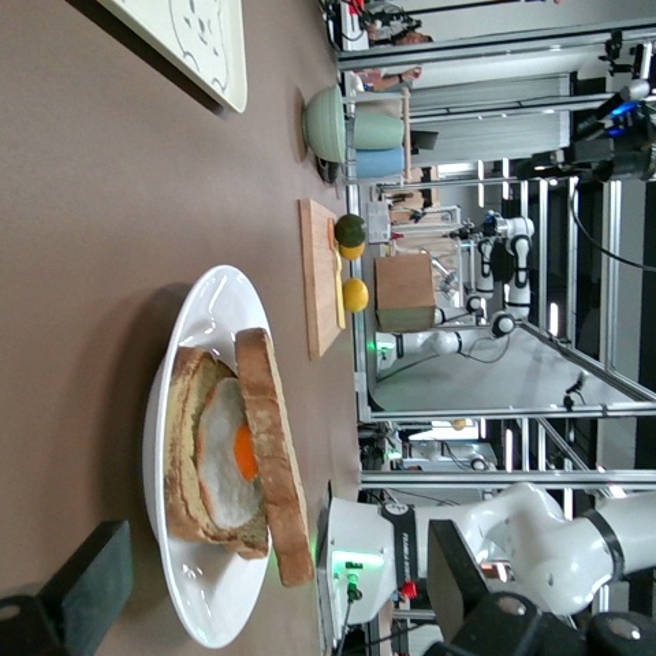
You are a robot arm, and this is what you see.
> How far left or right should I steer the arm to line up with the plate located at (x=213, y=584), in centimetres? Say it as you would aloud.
Left five centimetres
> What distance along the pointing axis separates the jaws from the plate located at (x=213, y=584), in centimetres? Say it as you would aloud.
Fourteen centimetres
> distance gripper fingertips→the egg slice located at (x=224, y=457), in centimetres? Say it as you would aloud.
Fifteen centimetres
